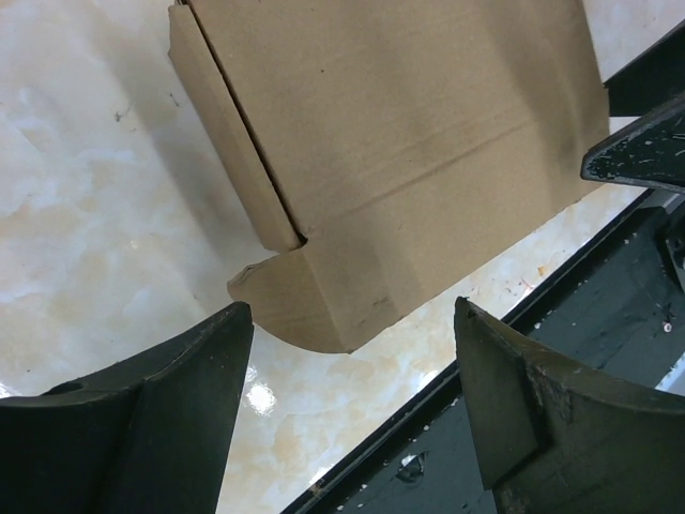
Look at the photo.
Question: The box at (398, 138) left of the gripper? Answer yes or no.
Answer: No

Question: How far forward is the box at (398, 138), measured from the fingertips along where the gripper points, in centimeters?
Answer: Roughly 6 centimeters.

